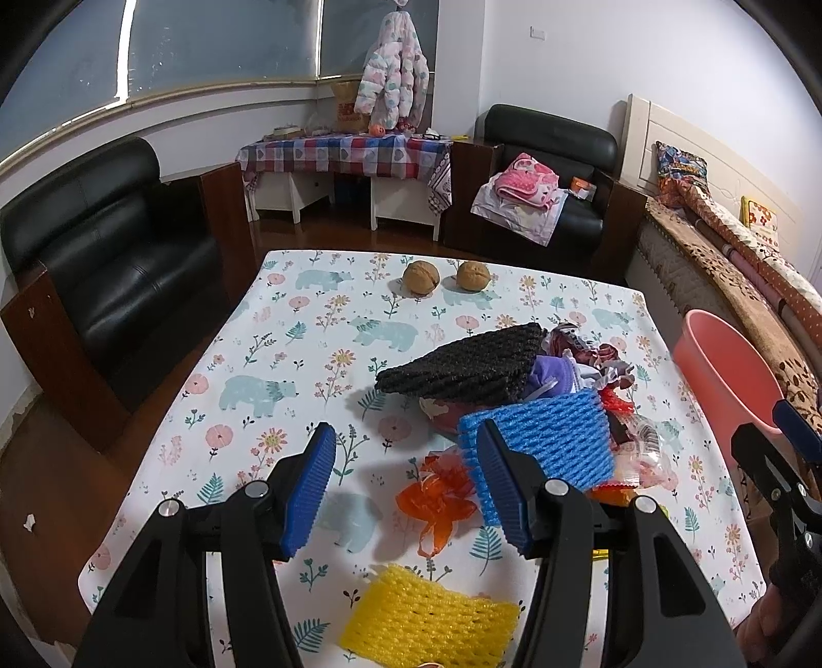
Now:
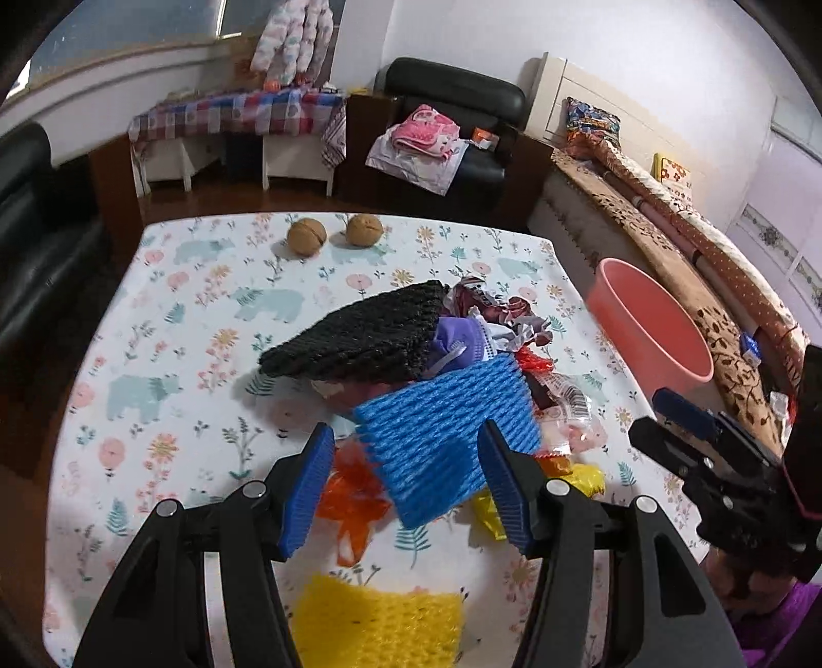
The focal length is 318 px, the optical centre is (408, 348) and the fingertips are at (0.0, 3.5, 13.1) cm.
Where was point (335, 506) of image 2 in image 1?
[427, 505]
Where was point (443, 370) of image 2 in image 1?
[536, 398]
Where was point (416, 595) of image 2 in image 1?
[478, 599]
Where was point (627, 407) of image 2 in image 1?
[700, 455]
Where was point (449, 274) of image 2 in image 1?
[548, 321]
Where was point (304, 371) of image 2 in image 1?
[416, 389]
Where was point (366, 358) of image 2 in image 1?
[473, 382]
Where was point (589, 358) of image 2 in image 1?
[669, 406]
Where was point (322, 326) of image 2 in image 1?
[434, 356]
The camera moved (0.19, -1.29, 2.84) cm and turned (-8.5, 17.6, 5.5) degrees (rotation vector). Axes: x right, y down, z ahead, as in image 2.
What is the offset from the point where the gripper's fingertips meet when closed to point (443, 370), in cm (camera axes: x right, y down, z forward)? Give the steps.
Match in image 1: (536, 398)
Lens distortion: too large to triangulate
Depth by eye ≈ 16.7 cm
Right of the camera = (x - centre x) · depth / focal length = (443 - 408) · 16.7 / 318 = 1.8 cm
Down from the camera = (y - centre y) · depth / focal length = (370 - 348) · 16.7 / 318 = 1.2 cm
From the fingertips = (right, down, depth) - fingertips = (1.8, 1.2, 16.7) - (0.0, 3.5, 13.1) = (1.8, -2.3, 3.6) cm
Would closing now pinch that exact spot? no
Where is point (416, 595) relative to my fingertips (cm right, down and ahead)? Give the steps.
Match in image 1: (478, 599)
Lens distortion: noticeable, but triangulation still works here
Corrected for the turn = (478, 599) rotated by (8.5, -17.6, -5.5) degrees = (396, 522)
Shift in y = 522 - 595 = -73 px
Pixels from centre = 522 - 348 = 174 px
Depth = (focal length · move down - pixels from centre · move ahead) / shift = (318 · (-1.29) - 174 · 2.84) / (-73) = (-410.22 - 494.16) / (-73) = -904.38 / (-73) = 12.4 cm
Right of the camera ≈ 0.4 cm
Down from the camera ≈ 12.4 cm
From the fingertips = (right, down, depth) - fingertips = (0.4, 12.4, 12.4) - (0.0, 3.5, 13.1) = (0.4, 8.9, -0.7) cm
Would closing now pinch that exact spot? no
